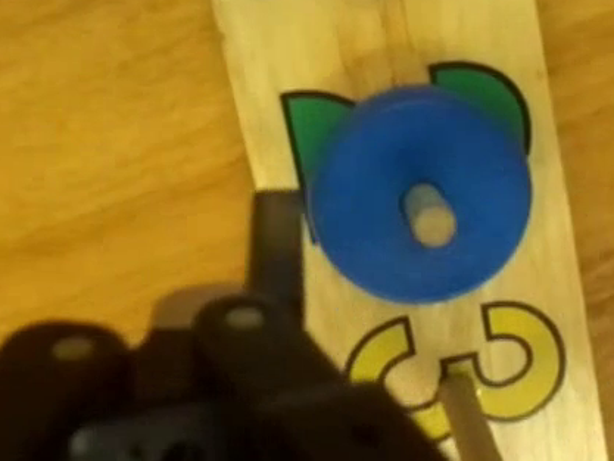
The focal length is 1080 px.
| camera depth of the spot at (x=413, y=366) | 208 millimetres. |
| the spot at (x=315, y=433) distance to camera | 96 millimetres. |
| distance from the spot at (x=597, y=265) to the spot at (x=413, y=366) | 40 millimetres. |
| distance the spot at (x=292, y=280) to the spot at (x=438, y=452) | 45 millimetres. |
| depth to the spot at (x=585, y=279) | 208 millimetres. |
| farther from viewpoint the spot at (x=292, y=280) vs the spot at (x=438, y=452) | The spot at (x=292, y=280). |
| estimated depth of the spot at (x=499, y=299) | 204 millimetres. |
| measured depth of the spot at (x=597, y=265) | 207 millimetres. |
